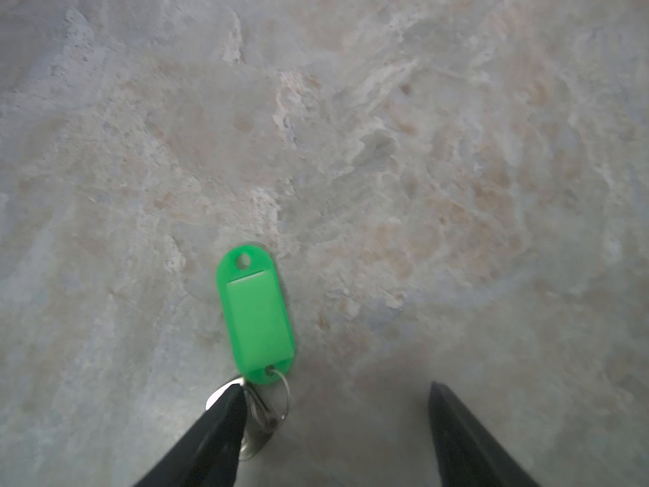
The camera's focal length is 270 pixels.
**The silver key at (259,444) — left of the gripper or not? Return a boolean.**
true

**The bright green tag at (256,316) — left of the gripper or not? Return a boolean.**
true

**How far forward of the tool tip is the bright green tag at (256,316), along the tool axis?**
1.7 cm ahead.

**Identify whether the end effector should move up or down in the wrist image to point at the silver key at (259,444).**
Shift down, then it points at the silver key at (259,444).

